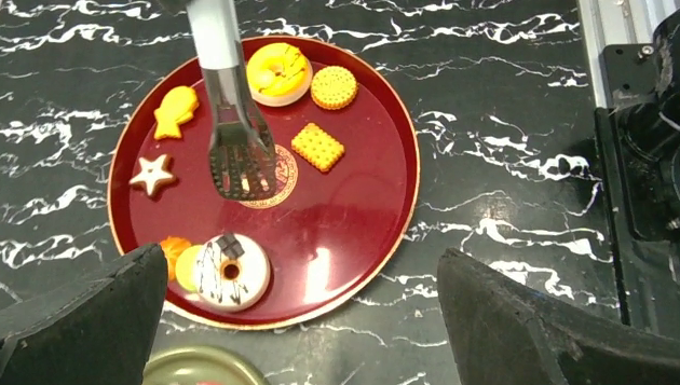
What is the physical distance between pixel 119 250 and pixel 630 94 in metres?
0.504

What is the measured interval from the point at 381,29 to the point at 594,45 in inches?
8.55

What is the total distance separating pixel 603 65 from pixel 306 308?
14.78 inches

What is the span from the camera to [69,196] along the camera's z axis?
474mm

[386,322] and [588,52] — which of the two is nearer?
[386,322]

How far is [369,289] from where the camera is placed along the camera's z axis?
0.418 meters

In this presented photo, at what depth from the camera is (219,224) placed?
44.6 cm

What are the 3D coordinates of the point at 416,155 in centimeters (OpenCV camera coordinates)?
(6.8, -3.3, 43.2)

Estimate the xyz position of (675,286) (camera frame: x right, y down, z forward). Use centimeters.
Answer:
(27.5, 7.7, 39.9)

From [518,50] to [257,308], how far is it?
14.57 inches

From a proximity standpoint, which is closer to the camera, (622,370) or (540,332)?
(622,370)

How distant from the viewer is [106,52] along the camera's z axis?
0.540 metres

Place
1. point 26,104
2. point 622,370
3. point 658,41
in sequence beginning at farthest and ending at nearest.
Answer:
point 26,104
point 658,41
point 622,370

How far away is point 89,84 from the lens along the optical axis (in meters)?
0.525

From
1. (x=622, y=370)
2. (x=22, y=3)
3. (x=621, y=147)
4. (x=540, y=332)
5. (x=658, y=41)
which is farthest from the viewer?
(x=22, y=3)

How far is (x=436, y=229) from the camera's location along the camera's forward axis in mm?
433

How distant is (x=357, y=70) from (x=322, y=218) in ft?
0.520

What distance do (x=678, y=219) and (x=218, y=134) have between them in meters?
0.384

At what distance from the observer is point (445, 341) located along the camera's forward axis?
15.67 inches

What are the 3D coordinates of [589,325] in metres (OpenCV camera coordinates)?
(0.046, 0.024, 0.088)

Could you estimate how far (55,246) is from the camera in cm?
45.5

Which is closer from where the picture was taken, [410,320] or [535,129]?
[410,320]

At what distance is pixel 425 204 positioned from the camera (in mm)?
443
